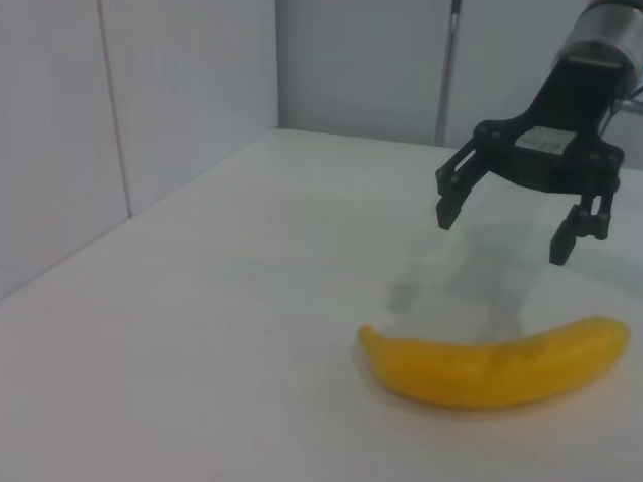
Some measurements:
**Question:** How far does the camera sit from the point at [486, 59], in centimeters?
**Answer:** 80.8 centimeters, roughly.

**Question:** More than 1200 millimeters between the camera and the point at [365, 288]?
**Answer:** Nope

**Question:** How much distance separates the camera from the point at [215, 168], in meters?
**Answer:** About 0.763 meters.

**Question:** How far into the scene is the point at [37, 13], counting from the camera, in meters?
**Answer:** 0.457 meters, roughly.

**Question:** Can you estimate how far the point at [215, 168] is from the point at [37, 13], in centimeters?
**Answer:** Around 32.5 centimeters.

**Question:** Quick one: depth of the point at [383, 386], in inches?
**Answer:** I'd estimate 15.8 inches.

